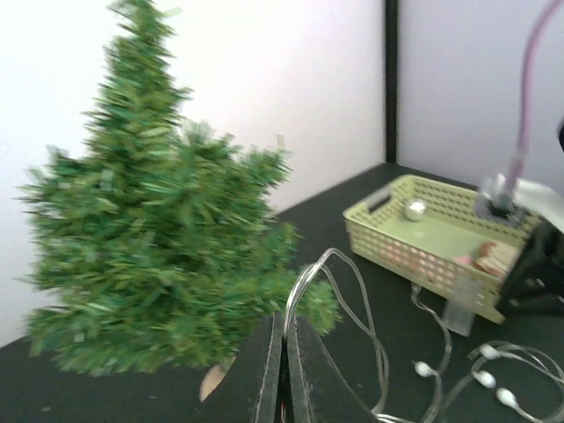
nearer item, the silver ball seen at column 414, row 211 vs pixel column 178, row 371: pixel column 178, row 371
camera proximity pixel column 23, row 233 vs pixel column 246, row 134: pixel column 23, row 233
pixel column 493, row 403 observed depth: 15.3 inches
